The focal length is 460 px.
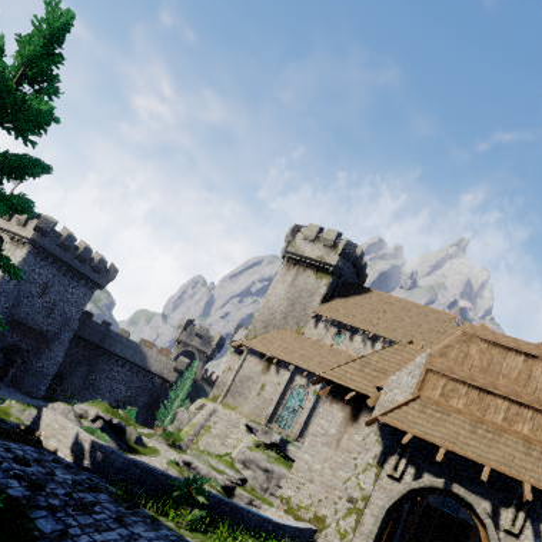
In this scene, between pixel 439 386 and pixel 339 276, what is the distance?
3205 centimetres

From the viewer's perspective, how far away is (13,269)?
11799mm

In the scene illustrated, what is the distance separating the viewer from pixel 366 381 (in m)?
17.9

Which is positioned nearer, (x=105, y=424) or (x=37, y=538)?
(x=37, y=538)

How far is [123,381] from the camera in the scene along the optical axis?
61932 millimetres

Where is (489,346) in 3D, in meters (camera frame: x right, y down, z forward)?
(7.30, 2.55, 14.18)

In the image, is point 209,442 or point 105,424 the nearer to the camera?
point 105,424

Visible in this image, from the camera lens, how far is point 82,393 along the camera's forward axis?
61.0 meters

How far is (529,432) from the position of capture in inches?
492

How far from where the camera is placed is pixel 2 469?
9.95 metres

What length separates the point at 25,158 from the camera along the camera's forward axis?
12207 millimetres

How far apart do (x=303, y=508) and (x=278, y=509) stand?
1038mm

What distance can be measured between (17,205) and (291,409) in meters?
29.8

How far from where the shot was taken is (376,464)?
13.6 m

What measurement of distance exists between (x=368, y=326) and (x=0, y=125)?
112 feet

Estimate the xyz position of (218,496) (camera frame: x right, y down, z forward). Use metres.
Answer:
(-1.55, 6.89, 13.41)

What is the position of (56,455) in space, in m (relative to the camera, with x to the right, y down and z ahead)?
(-5.71, 5.09, 12.73)

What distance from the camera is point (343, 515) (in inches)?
518

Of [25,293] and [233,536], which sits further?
[25,293]

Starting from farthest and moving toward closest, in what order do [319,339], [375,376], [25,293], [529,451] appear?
[25,293], [319,339], [375,376], [529,451]

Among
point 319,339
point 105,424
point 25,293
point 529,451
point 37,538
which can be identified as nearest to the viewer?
point 37,538

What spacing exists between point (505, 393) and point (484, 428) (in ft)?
4.31

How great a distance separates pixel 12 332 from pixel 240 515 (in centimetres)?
4511
